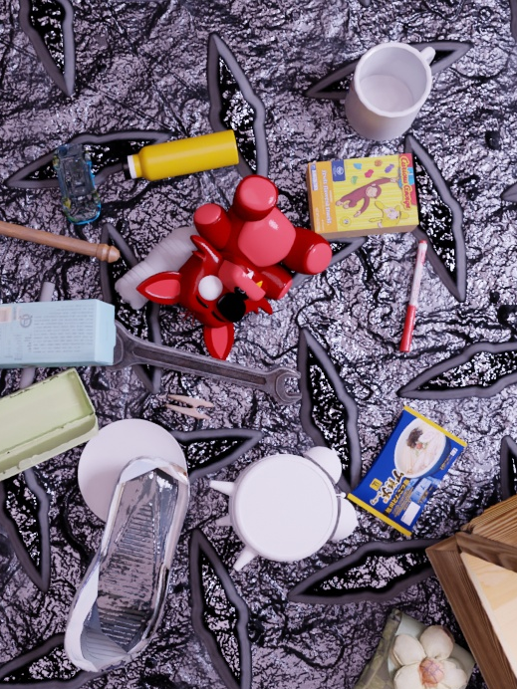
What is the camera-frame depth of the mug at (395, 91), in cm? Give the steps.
Edges: (390, 41), (390, 139)
Actual size parallel to the image plane ≈ 12.0 cm
Size in the image = 139 - 41 = 98 px
Focal length ≈ 910 px
Depth = focal length · actual size / size in the image = 910 · 12.0 / 98 = 111.4 cm
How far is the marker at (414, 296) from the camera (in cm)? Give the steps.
Edges: (423, 239), (403, 352)
Actual size parallel to the image plane ≈ 14.3 cm
Size in the image = √((423 - 403)² + (352 - 239)²) = 115 px
Depth = focal length · actual size / size in the image = 910 · 14.3 / 115 = 113.2 cm
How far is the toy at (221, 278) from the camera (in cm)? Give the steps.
Edges: (150, 301), (276, 186)
Actual size parallel to the image plane ≈ 20.5 cm
Size in the image = √((276 - 150)² + (301 - 186)²) = 171 px
Depth = focal length · actual size / size in the image = 910 · 20.5 / 171 = 109.1 cm
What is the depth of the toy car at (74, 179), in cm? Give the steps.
Edges: (69, 143), (85, 224)
Actual size parallel to the image plane ≈ 10.4 cm
Size in the image = √((85 - 69)² + (224 - 143)²) = 83 px
Depth = focal length · actual size / size in the image = 910 · 10.4 / 83 = 114.0 cm
